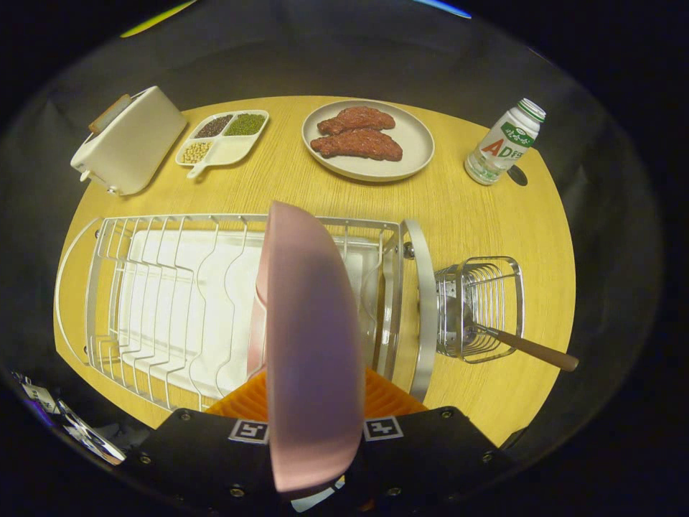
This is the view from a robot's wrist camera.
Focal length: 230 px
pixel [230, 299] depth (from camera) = 0.247m
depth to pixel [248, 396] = 0.082m
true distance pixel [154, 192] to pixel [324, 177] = 0.308m
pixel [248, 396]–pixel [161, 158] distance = 0.480m
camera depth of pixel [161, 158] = 0.308m
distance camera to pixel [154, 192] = 0.304m
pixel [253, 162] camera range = 0.318m
